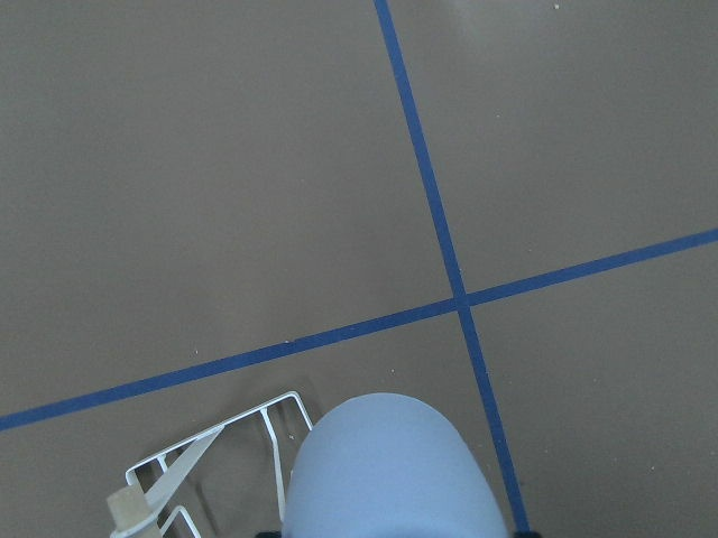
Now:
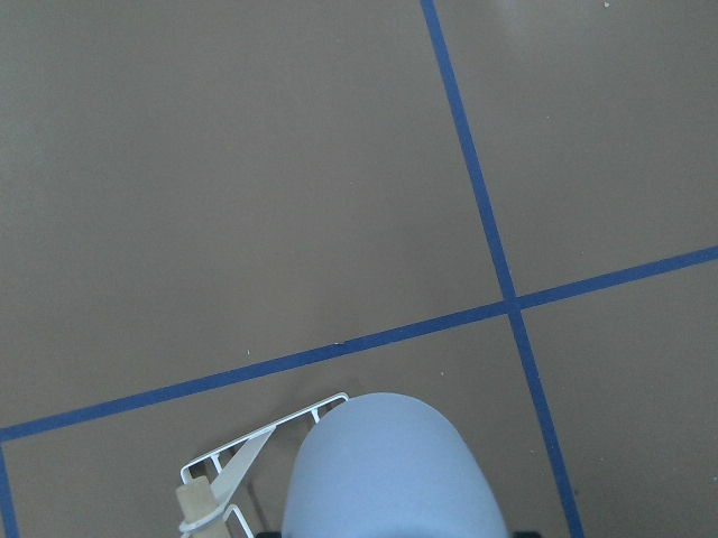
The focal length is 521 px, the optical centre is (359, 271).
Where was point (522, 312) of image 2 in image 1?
[471, 309]
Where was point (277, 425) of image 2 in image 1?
[225, 425]
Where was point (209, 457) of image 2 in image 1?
[155, 459]
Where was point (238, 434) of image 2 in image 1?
[185, 435]
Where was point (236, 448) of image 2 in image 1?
[182, 449]
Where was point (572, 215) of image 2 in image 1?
[520, 214]
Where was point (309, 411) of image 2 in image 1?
[258, 411]
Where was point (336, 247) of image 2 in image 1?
[286, 244]
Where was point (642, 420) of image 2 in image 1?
[585, 414]
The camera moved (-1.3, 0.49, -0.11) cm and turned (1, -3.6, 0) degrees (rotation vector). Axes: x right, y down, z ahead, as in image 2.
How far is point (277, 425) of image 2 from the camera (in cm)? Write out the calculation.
In image 1: (225, 425)
Lens distortion: small
With the camera's turn undone = (225, 425) rotated by (-1, 3.6, 0) degrees = (259, 433)
Disparity in x = 259 - 277 = -18 px
Pixels from centre = 259 - 359 = -100 px
Depth = (focal length · move right - pixels from centre · move ahead) / disparity = (521 · (-1.3) - (-100) · (-0.11)) / (-18) = (-677.3 - 11) / (-18) = -688.3 / (-18) = 38.2 cm
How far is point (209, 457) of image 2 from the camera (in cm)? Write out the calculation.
In image 1: (155, 459)
Lens distortion: small
With the camera's turn undone = (155, 459) rotated by (-1, 3.6, 0) degrees = (191, 465)
Disparity in x = 191 - 209 = -18 px
Pixels from centre = 191 - 359 = -168 px
Depth = (focal length · move right - pixels from centre · move ahead) / disparity = (521 · (-1.3) - (-168) · (-0.11)) / (-18) = (-677.3 - 18.48) / (-18) = -695.78 / (-18) = 38.7 cm
